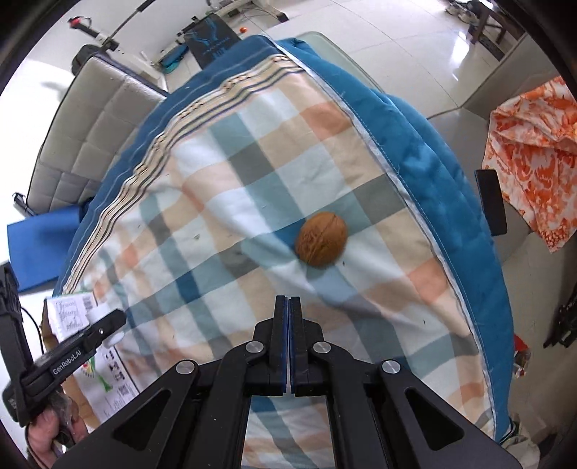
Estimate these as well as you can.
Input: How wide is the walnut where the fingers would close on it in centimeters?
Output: Roughly 3.4 cm.
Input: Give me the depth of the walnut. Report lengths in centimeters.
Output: Roughly 15.0 cm.
